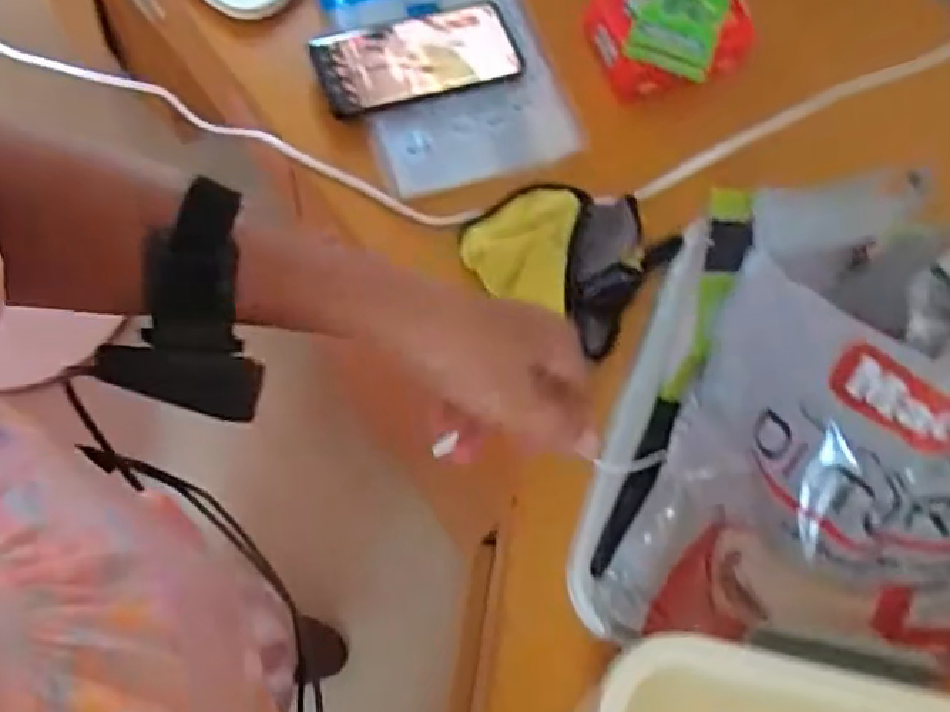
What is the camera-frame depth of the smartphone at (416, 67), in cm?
67.8
